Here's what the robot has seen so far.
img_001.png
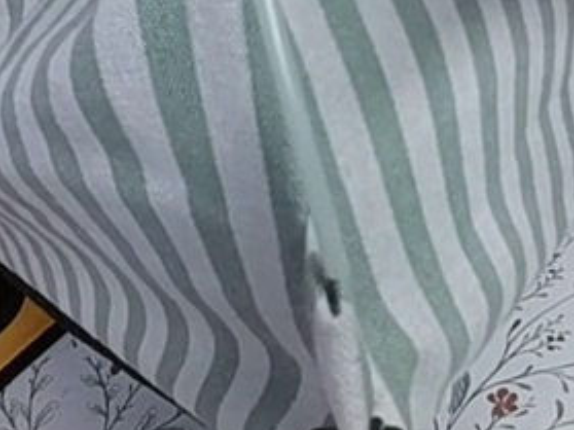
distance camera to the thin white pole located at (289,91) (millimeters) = 88
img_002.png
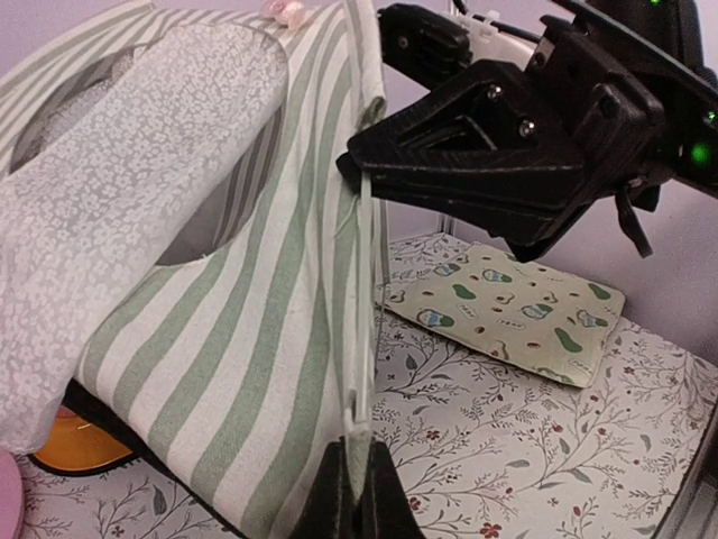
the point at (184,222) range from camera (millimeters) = 141
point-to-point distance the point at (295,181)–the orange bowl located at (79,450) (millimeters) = 365
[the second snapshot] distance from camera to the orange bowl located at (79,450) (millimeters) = 284
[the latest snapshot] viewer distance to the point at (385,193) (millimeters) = 121
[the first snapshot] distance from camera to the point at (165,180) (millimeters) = 103
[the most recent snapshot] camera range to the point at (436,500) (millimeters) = 290
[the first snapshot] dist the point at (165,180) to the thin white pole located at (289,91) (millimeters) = 26
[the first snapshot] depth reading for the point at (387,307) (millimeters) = 104
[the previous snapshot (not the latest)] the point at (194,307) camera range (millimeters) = 121
